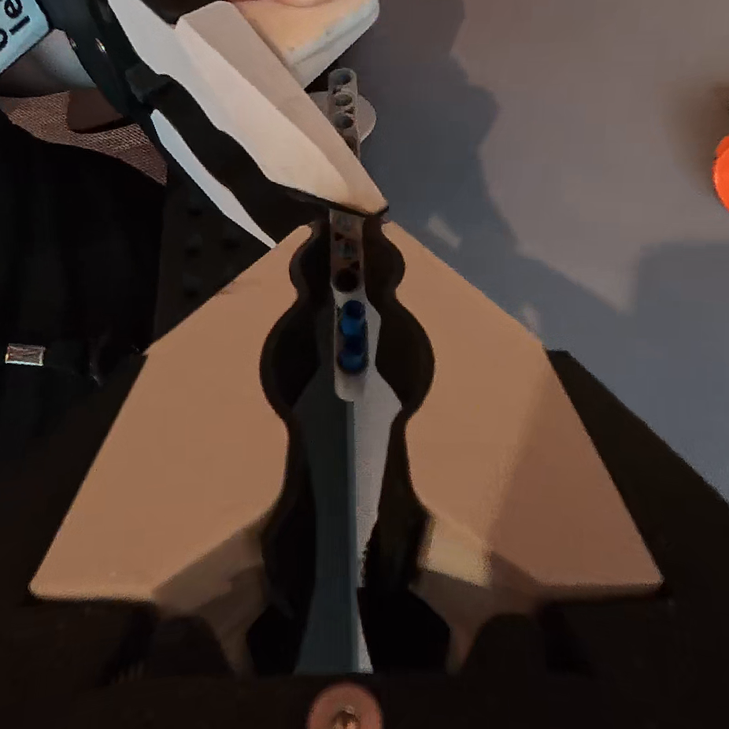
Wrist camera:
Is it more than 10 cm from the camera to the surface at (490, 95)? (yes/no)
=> Yes.
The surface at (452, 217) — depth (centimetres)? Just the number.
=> 28.2
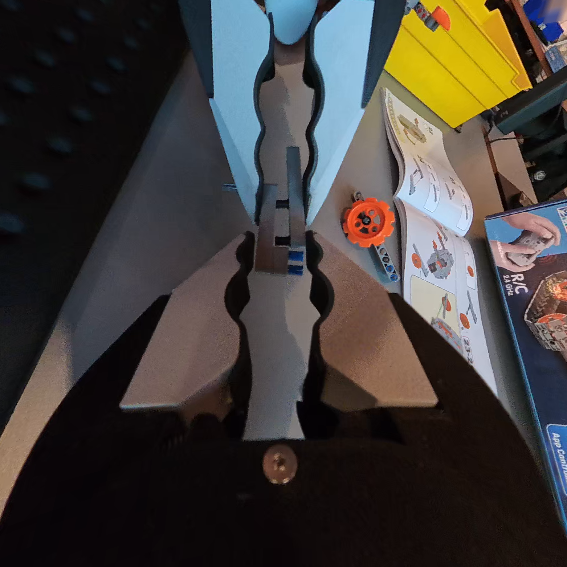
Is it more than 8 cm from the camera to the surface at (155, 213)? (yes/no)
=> Yes.
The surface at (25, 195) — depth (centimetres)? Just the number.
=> 11.5
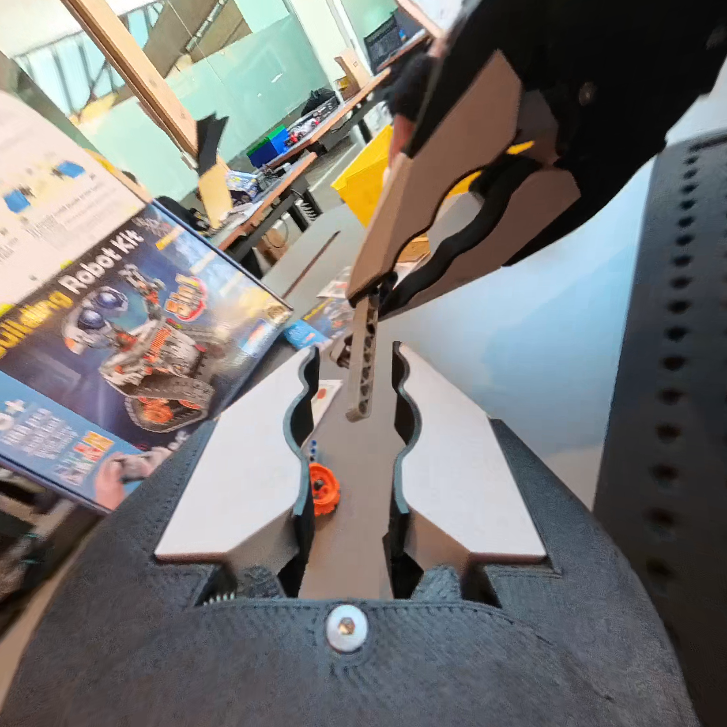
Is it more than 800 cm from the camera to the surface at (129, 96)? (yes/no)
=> No.
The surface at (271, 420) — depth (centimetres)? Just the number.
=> 9.3
